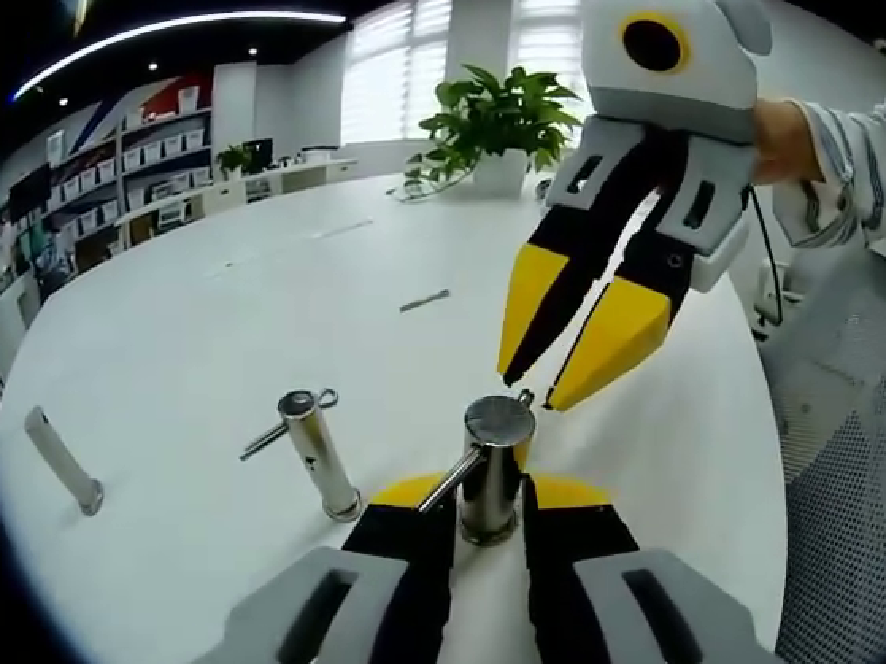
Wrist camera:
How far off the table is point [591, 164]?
Its height is 13.0 centimeters.

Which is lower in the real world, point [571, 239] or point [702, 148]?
Point [571, 239] is lower.

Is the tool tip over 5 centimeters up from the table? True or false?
false

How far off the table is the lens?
It's 13.2 centimeters up.

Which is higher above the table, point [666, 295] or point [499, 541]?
It's point [666, 295].

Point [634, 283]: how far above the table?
Its height is 9.6 centimeters.

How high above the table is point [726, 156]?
It's 14.8 centimeters up.

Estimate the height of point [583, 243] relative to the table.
Its height is 10.2 centimeters.

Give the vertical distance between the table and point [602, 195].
Its height is 11.8 centimeters.

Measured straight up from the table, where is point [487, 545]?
Its height is 0.0 centimeters.

